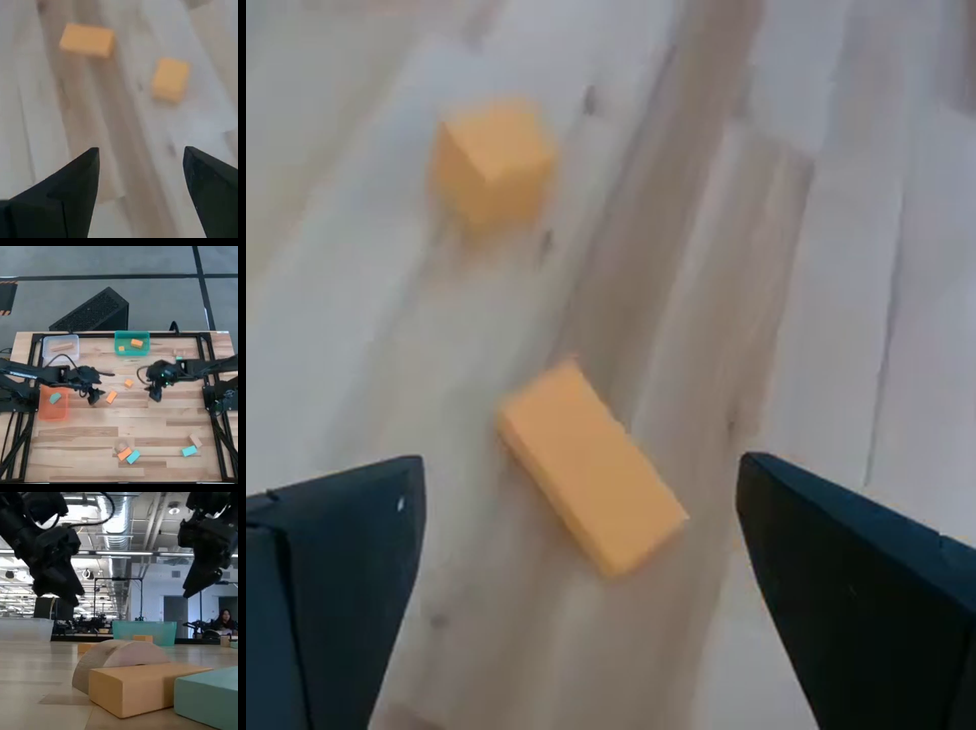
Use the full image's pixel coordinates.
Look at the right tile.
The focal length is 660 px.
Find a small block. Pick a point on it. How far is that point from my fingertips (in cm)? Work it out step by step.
Where the fingertips would meet: pixel (585, 486), depth: about 11.0 cm
Small block: pixel (494, 158), depth: about 21.6 cm
Forward = object depth - fingertip depth = 21.6 - 11.0 = 10.6 cm
Right of the fingertips: about -2.0 cm
Down from the fingertips: about -8.9 cm
Straight-line distance = sqrt(forward^2 + right^2 + down^2) = sqrt(10.6^2 + (-2.0)^2 + (-8.9)^2) = 14.0 cm
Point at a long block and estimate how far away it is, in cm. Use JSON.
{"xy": [592, 471], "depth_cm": 19.8}
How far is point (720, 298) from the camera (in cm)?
25.2
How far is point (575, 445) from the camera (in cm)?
20.1
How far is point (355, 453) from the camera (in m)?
0.20
